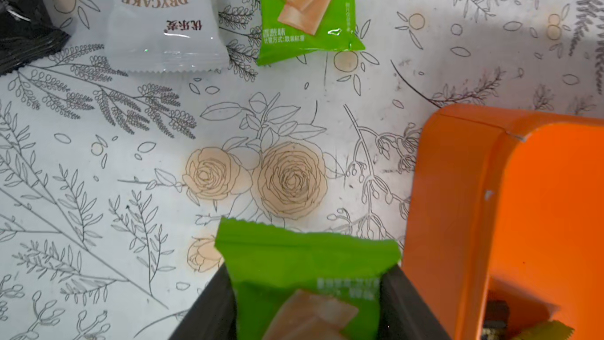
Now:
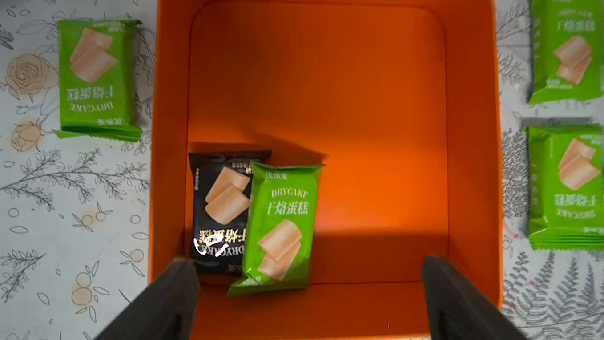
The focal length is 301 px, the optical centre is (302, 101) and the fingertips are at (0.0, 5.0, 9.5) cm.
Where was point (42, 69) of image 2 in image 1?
[231, 169]
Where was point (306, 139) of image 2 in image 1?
[539, 287]
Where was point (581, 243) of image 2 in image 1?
out of view
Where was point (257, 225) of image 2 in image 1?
out of view
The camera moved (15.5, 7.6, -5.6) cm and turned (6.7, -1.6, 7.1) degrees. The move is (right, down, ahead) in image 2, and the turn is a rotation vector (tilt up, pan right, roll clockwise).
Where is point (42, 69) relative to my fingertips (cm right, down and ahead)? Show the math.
Match in image 1: (231, 169)
Lens distortion: small
Without the rotation = (231, 169) rotated by (-6.7, 1.6, -7.1) degrees = (249, 215)
Disparity in x = 249 - 42 = 207 px
Pixels from centre = 249 - 302 = -53 px
Depth = (focal length * move right - pixels from centre * move ahead) / disparity = (301 * 15.5 - (-53) * (-5.6)) / 207 = (4665.5 - 296.8) / 207 = 4368.7 / 207 = 21.1 cm
Right of the camera ~ -18.4 cm
Down from the camera ~ -2.1 cm
From the fingertips = (right, down, depth) - fingertips = (-18.4, -2.1, 21.1) - (0.0, 5.0, 9.5) = (-18.4, -7.1, 11.6) cm
If I closed now, would that point be between the fingertips? no
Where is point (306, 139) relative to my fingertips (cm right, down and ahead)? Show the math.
Match in image 1: (539, 287)
Lens distortion: small
Without the rotation = (539, 287) rotated by (-6.7, 1.6, -7.1) degrees = (599, 309)
Disparity in x = 599 - 306 = 293 px
Pixels from centre = 599 - 302 = 297 px
Depth = (focal length * move right - pixels from centre * move ahead) / disparity = (301 * 15.5 - 297 * (-5.6)) / 293 = (4665.5 - (-1663.2)) / 293 = 6328.7 / 293 = 21.6 cm
Right of the camera = (x - centre x) * depth / focal length = (306 - 302) * 21.6 / 301 = 0.3 cm
Down from the camera = (y - centre y) * depth / focal length = (139 - 101) * 21.6 / 301 = 2.7 cm
From the fingertips = (right, down, depth) - fingertips = (0.3, 2.7, 21.6) - (0.0, 5.0, 9.5) = (0.3, -2.3, 12.1) cm
If I closed now, would that point be between the fingertips? no
